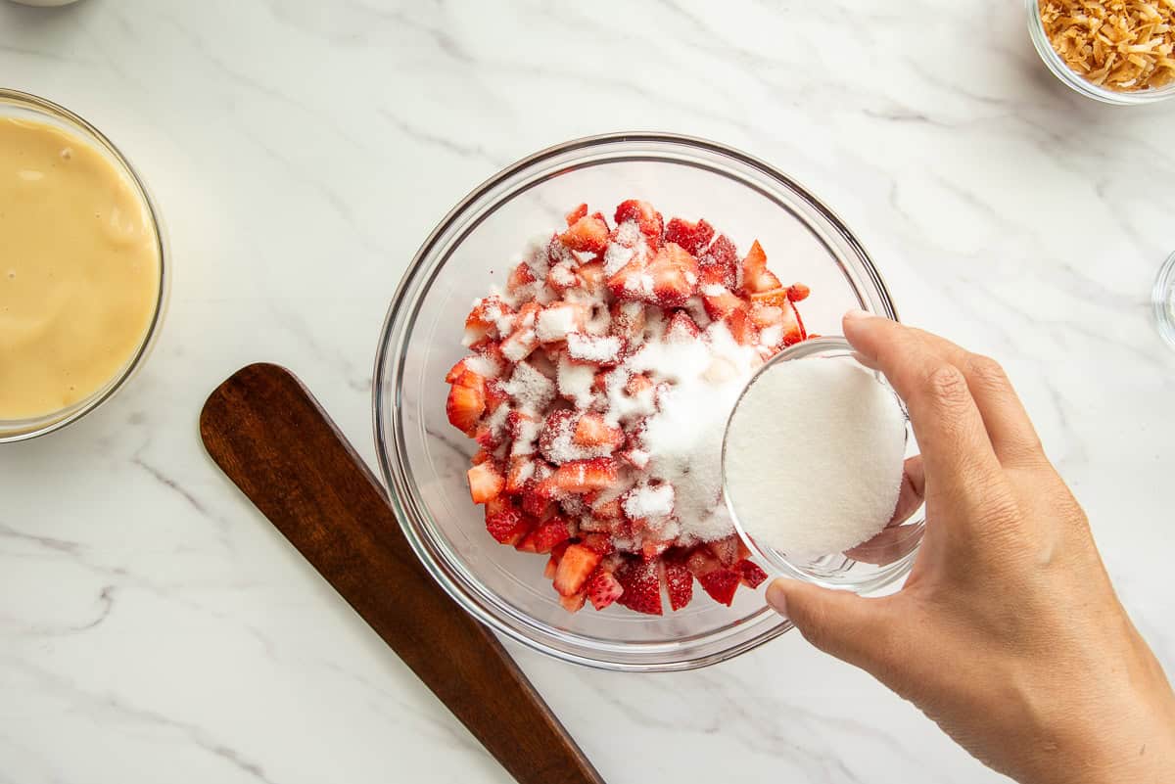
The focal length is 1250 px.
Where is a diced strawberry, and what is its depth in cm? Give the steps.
Pixel: (582, 477)
Edge pixels: (542, 484), (615, 469)
Size in pixels = √((615 − 542)² + (484 − 469)²) = 75 px
True size ≈ 2.8 cm
Depth = focal length × true size ÷ size in pixels = 1250 × 2.8 ÷ 75 = 46.7 cm
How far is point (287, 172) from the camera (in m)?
0.56
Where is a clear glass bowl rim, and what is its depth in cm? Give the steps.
Pixel: (392, 390)
Edge pixels: (471, 611), (645, 131)
Size in pixels = √((645 − 471)² + (611 − 131)²) = 511 px
True size ≈ 21.4 cm
Depth = focal length × true size ÷ size in pixels = 1250 × 21.4 ÷ 511 = 52.3 cm
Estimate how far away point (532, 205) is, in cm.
54.9
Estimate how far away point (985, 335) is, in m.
0.57
